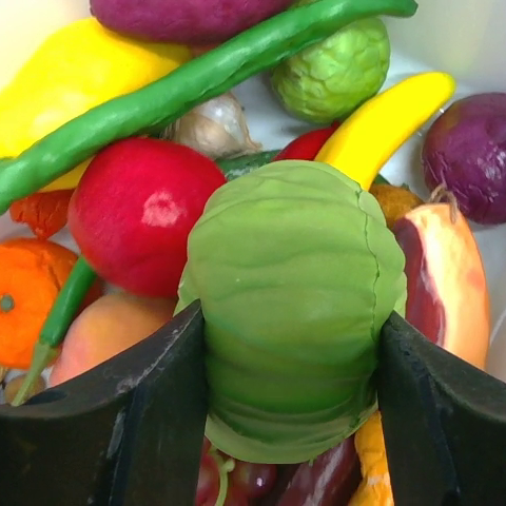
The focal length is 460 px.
Of the small orange at (12,278) and the round green toy cabbage at (294,274), the one sitting further away is the small orange.
The true length of the round green toy cabbage at (294,274), not its pixel size, is 9.1 centimetres.
In reality, the round green toy cabbage at (294,274) is 5.9 centimetres wide.
Measured point to point, the round green toy cabbage at (294,274) and the small orange at (12,278) are 18.0 centimetres apart.
